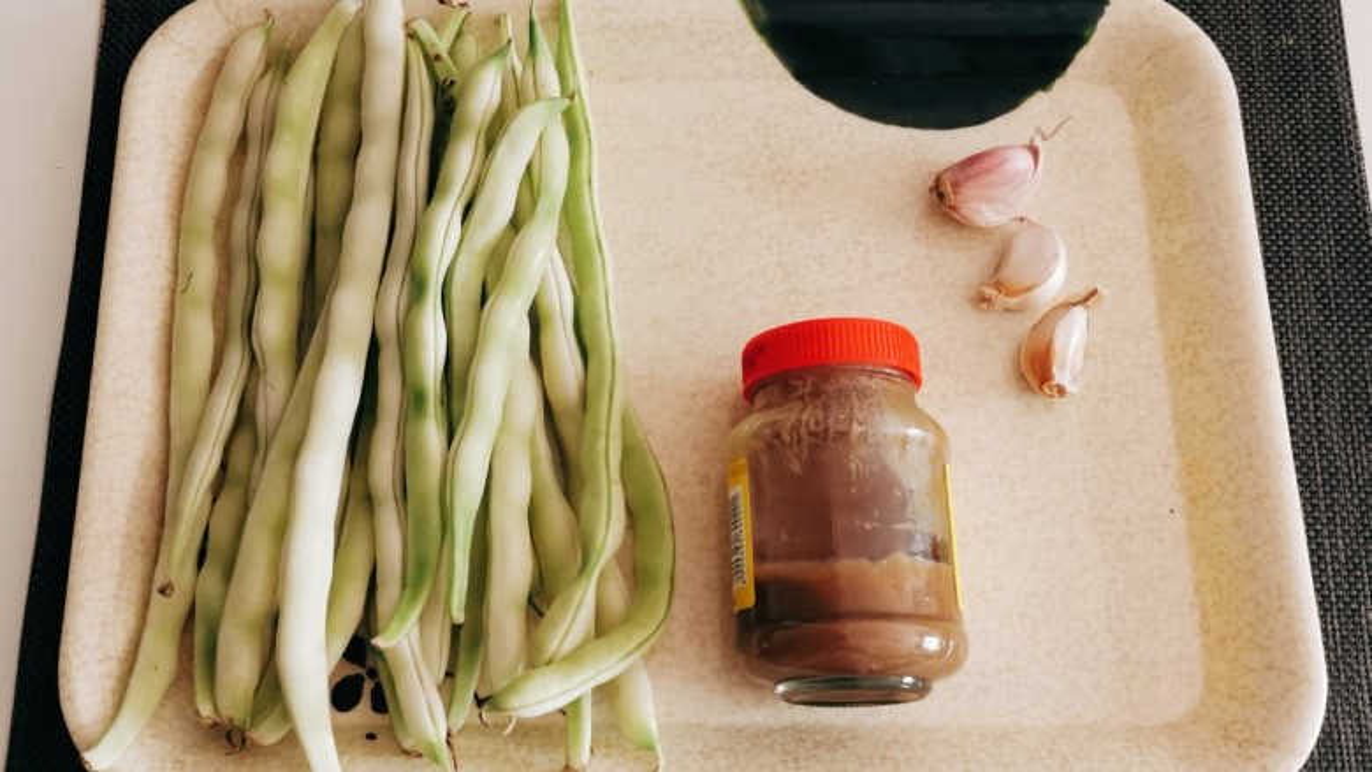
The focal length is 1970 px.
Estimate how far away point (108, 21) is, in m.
0.613
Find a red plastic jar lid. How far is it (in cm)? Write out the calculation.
Pixel: (831, 349)
Edges: (743, 354), (919, 342)
Size in the image = sqrt((919 - 743)^2 + (354 - 342)^2) = 176 px
Physical size: about 4.7 cm
Distance = focal length * physical size / size in the image = 1970 * 4.7 / 176 = 52.6 cm
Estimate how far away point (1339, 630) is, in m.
0.564
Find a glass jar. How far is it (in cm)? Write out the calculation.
Pixel: (841, 519)
Edges: (824, 319), (859, 702)
Size in the image = sqrt((859 - 824)^2 + (702 - 319)^2) = 385 px
Physical size: about 9.9 cm
Distance = focal length * physical size / size in the image = 1970 * 9.9 / 385 = 50.7 cm
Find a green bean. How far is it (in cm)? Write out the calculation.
Pixel: (245, 435)
Edges: (203, 720), (282, 50)
Size in the image = sqrt((282 - 203)^2 + (720 - 50)^2) = 675 px
Physical size: about 18.0 cm
Distance = focal length * physical size / size in the image = 1970 * 18.0 / 675 = 52.5 cm
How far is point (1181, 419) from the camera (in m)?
0.564
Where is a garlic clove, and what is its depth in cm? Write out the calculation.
Pixel: (992, 182)
Edges: (943, 210), (1070, 118)
Size in the image = sqrt((1070 - 943)^2 + (210 - 118)^2) = 157 px
Physical size: about 4.6 cm
Distance = focal length * physical size / size in the image = 1970 * 4.6 / 157 = 57.7 cm
